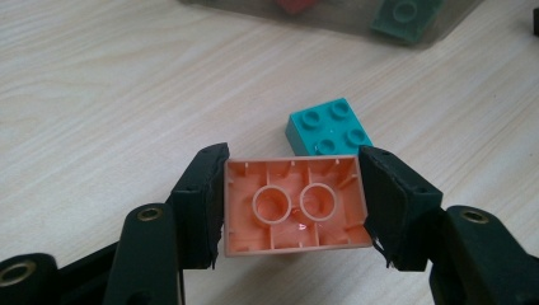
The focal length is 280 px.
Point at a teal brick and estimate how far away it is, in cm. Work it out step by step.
Pixel: (326, 132)
Edge pixels: (290, 144), (358, 123)
Size in pixels = sqrt((358 - 290)**2 + (144 - 123)**2) = 71 px
Actual size ~ 3.5 cm
Distance from the camera = focal length * actual size / size in pixels = 280 * 3.5 / 71 = 13.8 cm
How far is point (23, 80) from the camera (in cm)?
15.5
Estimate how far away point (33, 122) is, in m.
0.145
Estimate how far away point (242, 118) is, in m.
0.155
